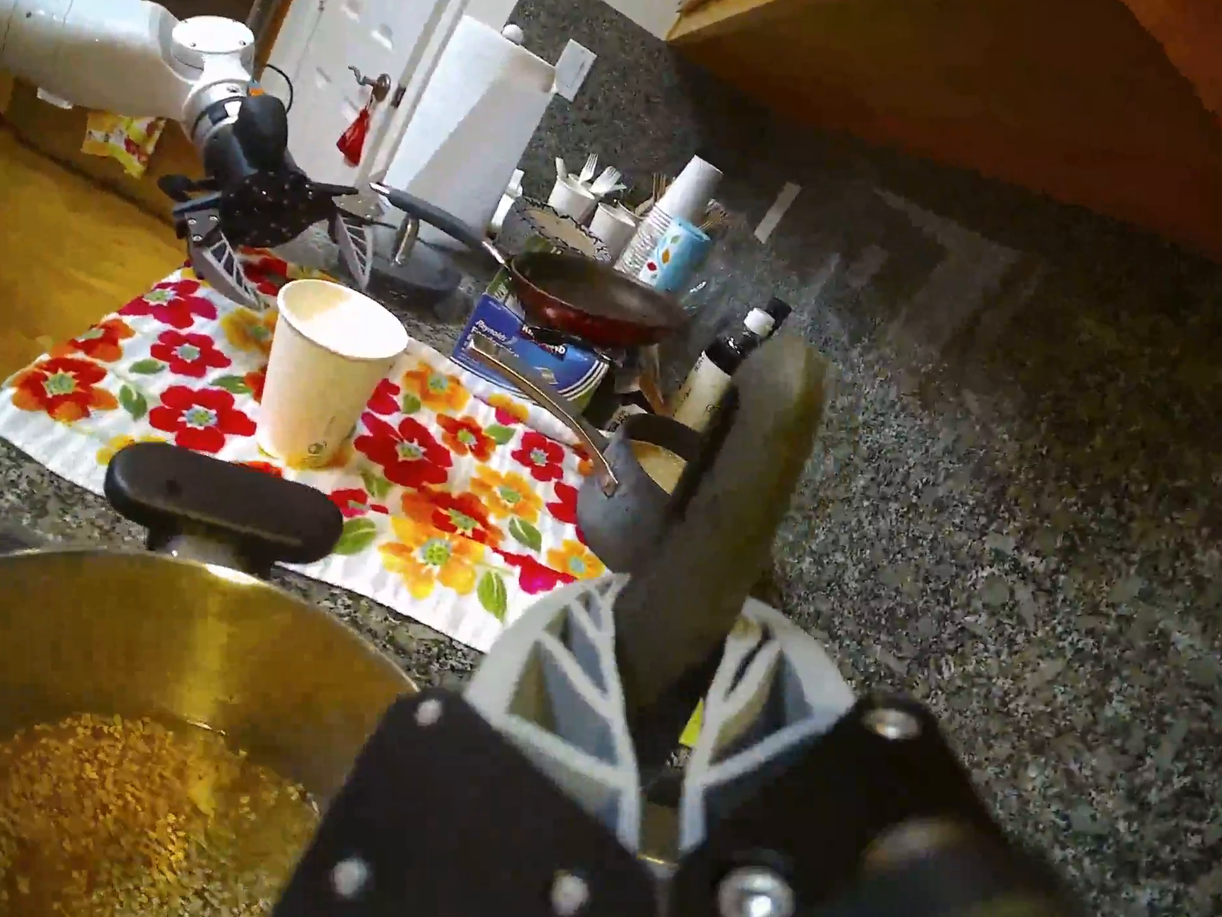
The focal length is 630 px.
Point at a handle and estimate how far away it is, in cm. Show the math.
Pixel: (217, 512)
Opposite edges: (105, 482), (335, 545)
Size in the image = √((335 - 105)² + (545 - 482)²) = 238 px
Physical size ≈ 8.1 cm
Distance = focal length × physical size / size in the image = 630 × 8.1 / 238 = 21.4 cm
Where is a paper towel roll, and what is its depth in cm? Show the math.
Pixel: (467, 134)
Opposite edges: (421, 97), (525, 149)
Size in the image = √((525 - 421)² + (149 - 97)²) = 116 px
Physical size ≈ 15.1 cm
Distance = focal length × physical size / size in the image = 630 × 15.1 / 116 = 82.0 cm
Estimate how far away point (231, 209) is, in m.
0.445
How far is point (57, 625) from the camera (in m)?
0.161
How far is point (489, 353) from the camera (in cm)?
49.8
